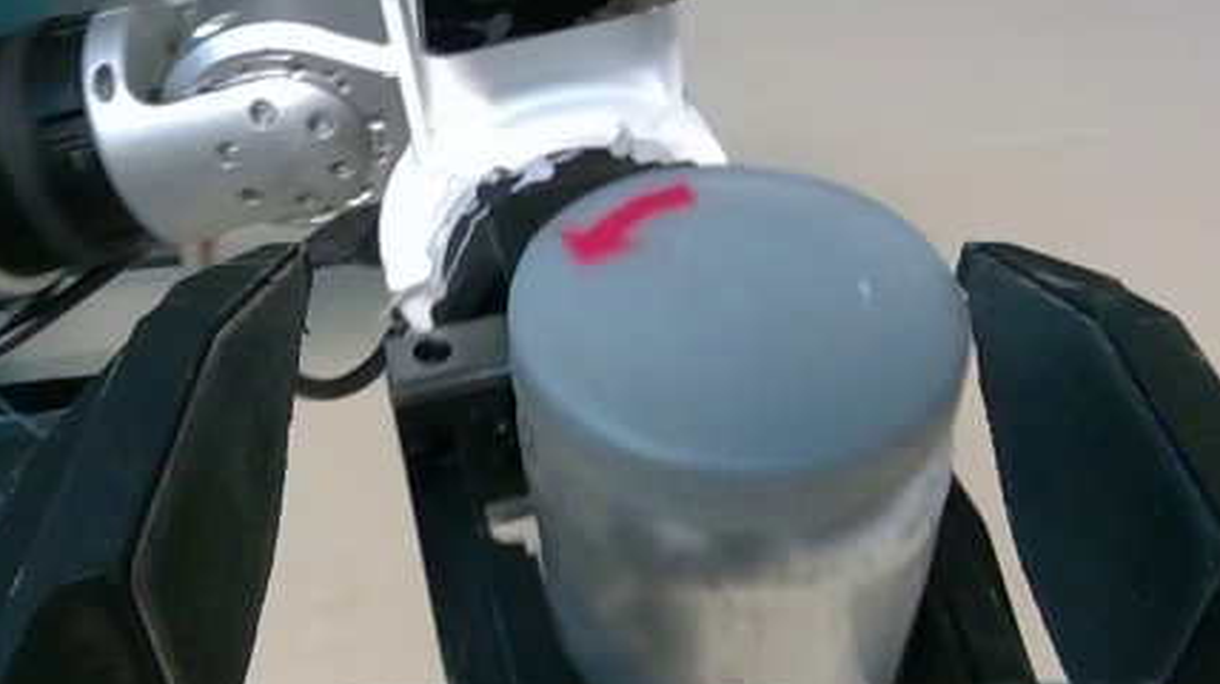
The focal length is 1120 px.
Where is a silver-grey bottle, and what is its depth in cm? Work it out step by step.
Position in the image: (742, 591)
Endpoints: (528, 477), (954, 433)
Span in the image = √((954 - 528)² + (477 - 433)²) = 428 px
Actual span ≈ 4.4 cm
Distance from the camera = focal length × actual span / span in the image = 1120 × 4.4 / 428 = 11.5 cm
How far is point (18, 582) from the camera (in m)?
0.076
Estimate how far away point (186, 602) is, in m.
0.085
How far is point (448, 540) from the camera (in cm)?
15.2
